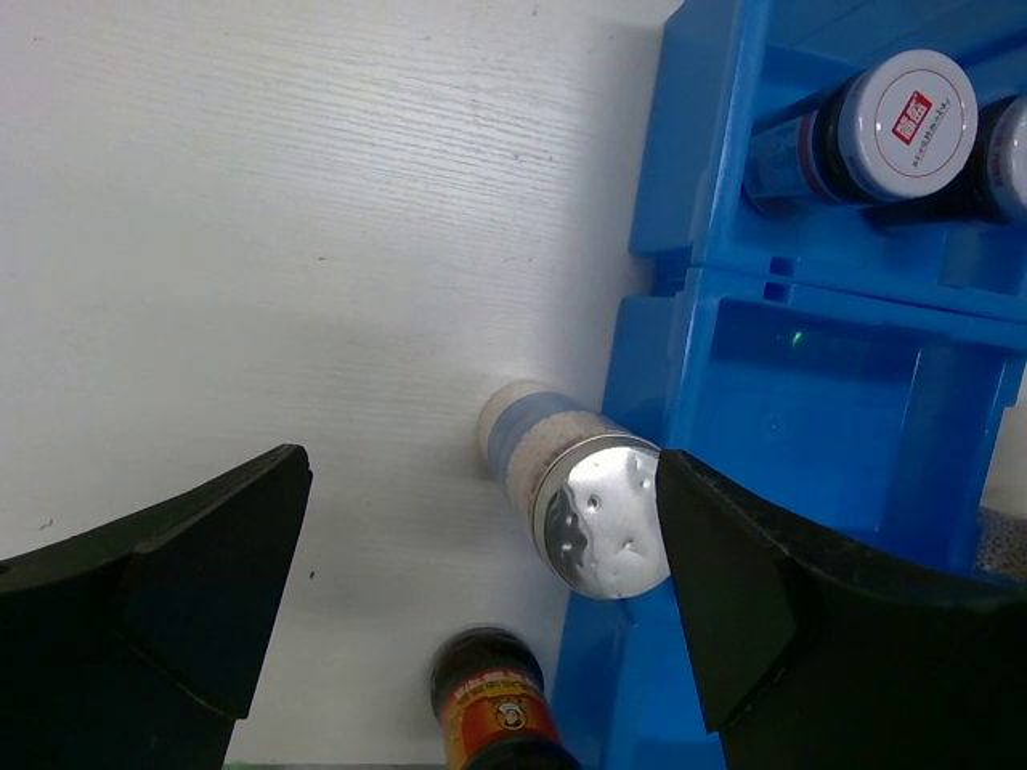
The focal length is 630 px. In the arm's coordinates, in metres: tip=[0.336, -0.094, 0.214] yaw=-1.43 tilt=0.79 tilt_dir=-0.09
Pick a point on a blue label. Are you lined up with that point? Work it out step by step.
Blue label: pixel (530, 409)
Going straight down, the gripper lands at: (412, 377)
Error right in the picture ≈ 0.049 m
Error up in the picture ≈ -0.010 m
Picture right, in the arm's axes = (cos(yaw), sin(yaw)) = (cos(-1.43), sin(-1.43)) = (0.140, -0.990)
Picture up, in the arm's axes = (-sin(yaw), cos(yaw)) = (0.990, 0.140)
Move = error right × picture right + error up × picture up = 0.049 × (0.140, -0.990) + (-0.010) × (0.990, 0.140) = (-0.003, -0.050) m
New position = tip + move = (0.336, -0.094) + (-0.003, -0.050) = (0.333, -0.144) m
Distance to move = √((-0.003)² + (-0.050)²) = 0.050 m
Lined up (within 0.02 m)? 0.050 ≥ 0.02, so no
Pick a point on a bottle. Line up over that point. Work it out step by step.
Bottle: pixel (889, 135)
Going straight down, the gripper lands at: (412, 377)
Error right in the picture ≈ 0.197 m
Error up in the picture ≈ 0.110 m
Picture right, in the arm's axes = (cos(yaw), sin(yaw)) = (cos(-1.43), sin(-1.43)) = (0.140, -0.990)
Picture up, in the arm's axes = (-sin(yaw), cos(yaw)) = (0.990, 0.140)
Move = error right × picture right + error up × picture up = 0.197 × (0.140, -0.990) + 0.110 × (0.990, 0.140) = (0.136, -0.180) m
New position = tip + move = (0.336, -0.094) + (0.136, -0.180) = (0.472, -0.274) m
Distance to move = √(0.136² + (-0.180)²) = 0.226 m
Lined up already (within 0.02 m)? 0.226 ≥ 0.02, so no
